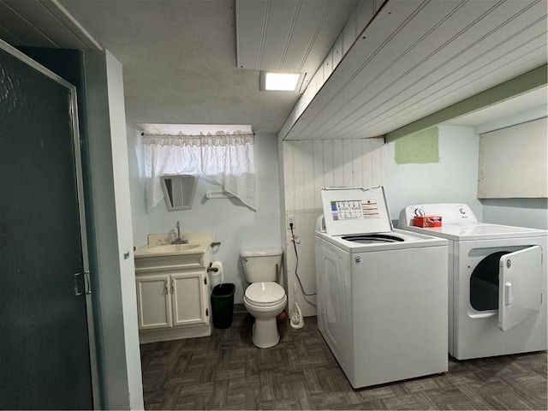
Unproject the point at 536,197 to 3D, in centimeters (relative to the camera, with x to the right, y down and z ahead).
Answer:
(246, -8, 204)

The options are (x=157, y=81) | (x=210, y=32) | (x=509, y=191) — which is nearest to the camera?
(x=210, y=32)

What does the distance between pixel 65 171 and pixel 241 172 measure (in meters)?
1.59

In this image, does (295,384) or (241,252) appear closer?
(295,384)

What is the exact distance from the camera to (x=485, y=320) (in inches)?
65.2

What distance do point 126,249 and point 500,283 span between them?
7.73 feet

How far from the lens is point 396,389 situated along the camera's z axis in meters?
1.48

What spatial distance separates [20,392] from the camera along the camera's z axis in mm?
793

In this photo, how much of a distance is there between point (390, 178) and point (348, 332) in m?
1.72

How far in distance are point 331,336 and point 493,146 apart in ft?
8.57

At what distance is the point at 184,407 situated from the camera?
1383mm

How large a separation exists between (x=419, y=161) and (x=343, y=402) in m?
2.39

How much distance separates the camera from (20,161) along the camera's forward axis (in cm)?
83

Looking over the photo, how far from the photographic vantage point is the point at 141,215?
2293 mm

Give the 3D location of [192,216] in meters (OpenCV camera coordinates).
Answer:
(-0.93, 0.12, 2.48)

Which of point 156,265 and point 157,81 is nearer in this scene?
point 157,81

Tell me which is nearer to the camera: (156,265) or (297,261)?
(156,265)

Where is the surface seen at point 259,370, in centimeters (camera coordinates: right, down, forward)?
(-11, 126, 166)

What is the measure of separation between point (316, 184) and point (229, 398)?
1.91 m

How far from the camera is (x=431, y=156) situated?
2477 mm

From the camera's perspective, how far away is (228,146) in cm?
244

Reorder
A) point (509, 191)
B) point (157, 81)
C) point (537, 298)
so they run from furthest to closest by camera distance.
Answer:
1. point (509, 191)
2. point (537, 298)
3. point (157, 81)

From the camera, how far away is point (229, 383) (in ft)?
5.10
